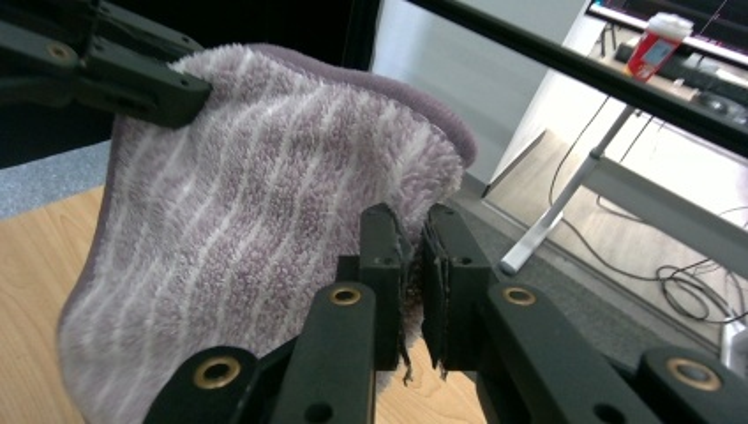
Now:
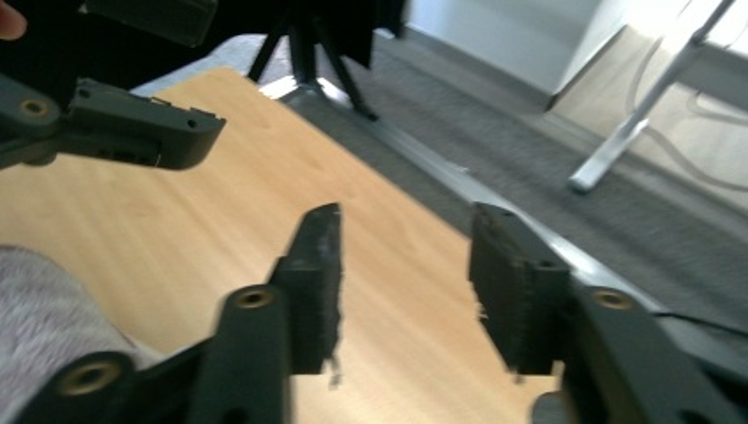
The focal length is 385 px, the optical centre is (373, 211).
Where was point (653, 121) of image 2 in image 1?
[567, 214]
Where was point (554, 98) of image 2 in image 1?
[488, 187]
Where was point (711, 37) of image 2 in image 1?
[606, 153]
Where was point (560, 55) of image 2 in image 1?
[492, 153]
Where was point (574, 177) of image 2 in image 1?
[503, 259]
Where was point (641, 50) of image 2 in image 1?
[559, 151]
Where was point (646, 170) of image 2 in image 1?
[563, 256]
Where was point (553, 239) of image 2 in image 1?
hidden
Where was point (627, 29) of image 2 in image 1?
[547, 133]
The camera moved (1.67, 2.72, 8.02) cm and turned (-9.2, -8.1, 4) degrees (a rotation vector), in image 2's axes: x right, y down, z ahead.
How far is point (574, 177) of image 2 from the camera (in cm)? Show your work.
In image 1: (503, 259)
Lens distortion: small
Corrected for the turn = (503, 259) rotated by (9.2, 8.1, -4) degrees = (567, 186)
Parallax in y = 186 - 177 = 9 px, too small to triangulate
Estimated depth ≈ 123.8 cm
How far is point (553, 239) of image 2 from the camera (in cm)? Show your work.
In image 1: hidden, so can't triangulate
Estimated depth ≈ 113.4 cm
